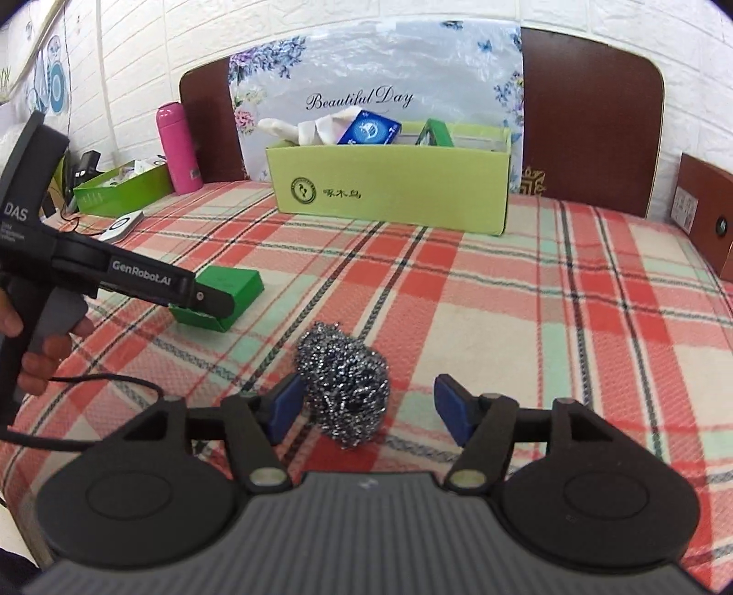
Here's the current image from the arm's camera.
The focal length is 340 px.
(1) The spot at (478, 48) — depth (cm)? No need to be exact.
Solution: 35 cm.
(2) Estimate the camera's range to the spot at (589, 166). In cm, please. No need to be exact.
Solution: 37 cm.
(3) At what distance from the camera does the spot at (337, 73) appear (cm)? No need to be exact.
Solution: 43 cm.
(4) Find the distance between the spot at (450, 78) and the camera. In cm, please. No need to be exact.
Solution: 38 cm.
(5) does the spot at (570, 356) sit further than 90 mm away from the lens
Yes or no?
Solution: Yes.
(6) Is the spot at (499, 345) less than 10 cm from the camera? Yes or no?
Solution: No.
